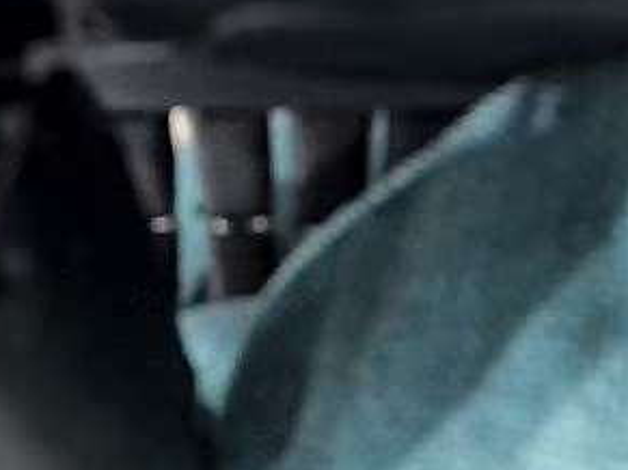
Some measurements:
Estimate the real-world distance between the spot at (622, 455) and the spot at (542, 80). Tell me briefly.
approx 43 mm
how about the spot at (622, 455), is it farther than 100 mm from the camera
Write 1 for yes and 0 for no.
0
How far off is the spot at (609, 453) from whoever took this picture? Tell me briefly.
About 74 mm.
what depth is the spot at (521, 231) at
Answer in a sentence.
It's roughly 78 mm from the lens.
